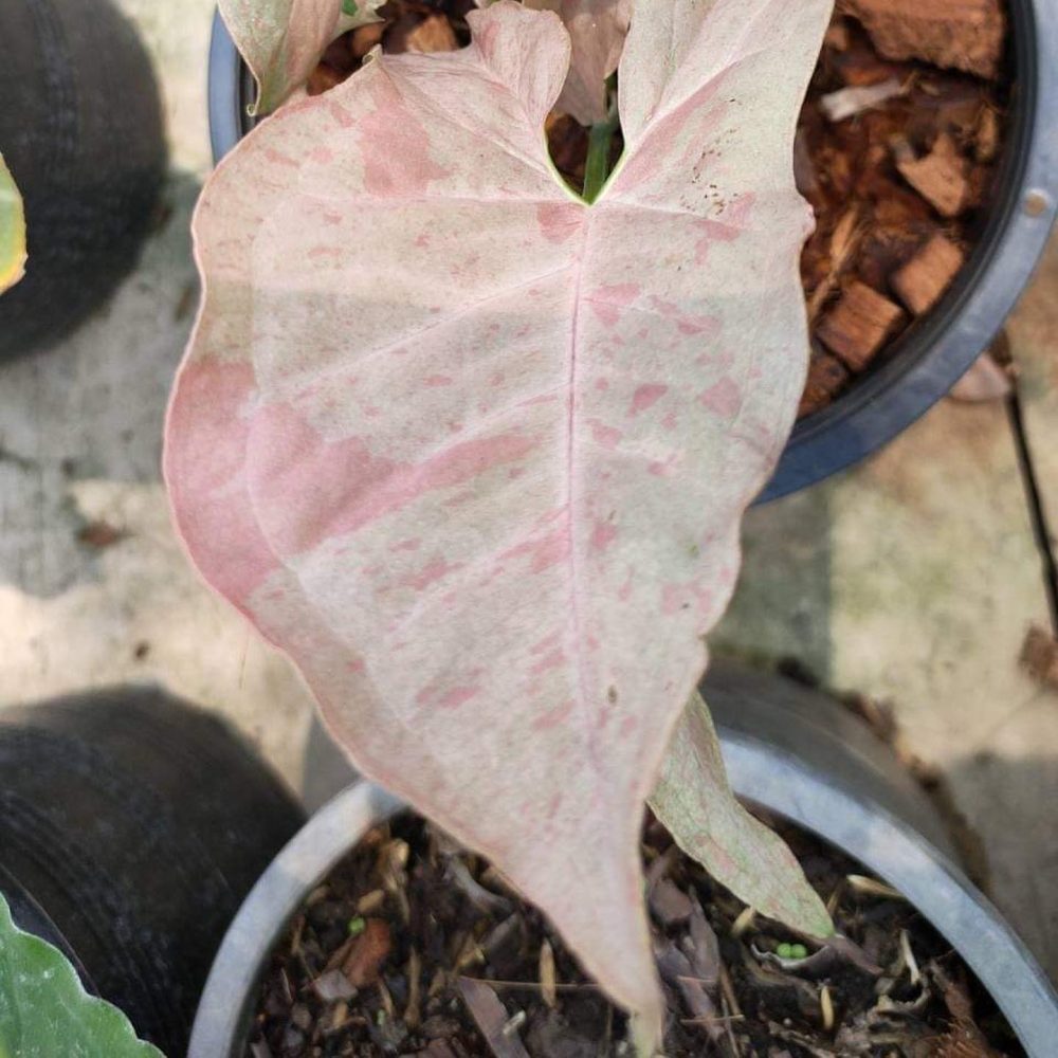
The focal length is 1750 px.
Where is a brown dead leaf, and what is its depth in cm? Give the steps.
Pixel: (368, 953)
Edge pixels: (353, 986), (382, 920)
Size in the image = sqrt((382 - 353)^2 + (986 - 920)^2) = 72 px
Actual size: about 2.0 cm
Depth = focal length * actual size / size in the image = 1750 * 2.0 / 72 = 48.6 cm
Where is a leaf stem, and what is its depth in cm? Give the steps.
Pixel: (599, 153)
Edge pixels: (588, 201), (615, 101)
Size in the image = sqrt((615 - 588)^2 + (201 - 101)^2) = 104 px
Actual size: about 2.6 cm
Depth = focal length * actual size / size in the image = 1750 * 2.6 / 104 = 43.8 cm
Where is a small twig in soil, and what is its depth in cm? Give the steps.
Pixel: (534, 985)
Edge pixels: (471, 979), (598, 989)
Size in the image = sqrt((598 - 471)^2 + (989 - 979)^2) = 127 px
Actual size: about 3.5 cm
Depth = focal length * actual size / size in the image = 1750 * 3.5 / 127 = 48.2 cm
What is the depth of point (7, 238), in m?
0.393
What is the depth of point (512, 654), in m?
0.303
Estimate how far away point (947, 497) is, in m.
0.582
